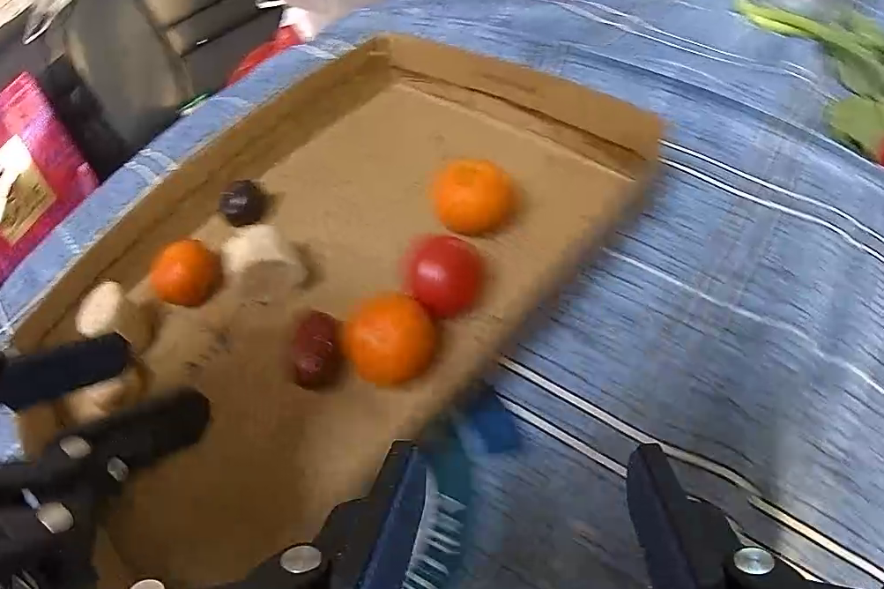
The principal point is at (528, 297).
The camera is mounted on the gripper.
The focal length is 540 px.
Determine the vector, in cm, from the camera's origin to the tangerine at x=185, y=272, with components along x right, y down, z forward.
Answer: -15.8, -1.9, 21.8
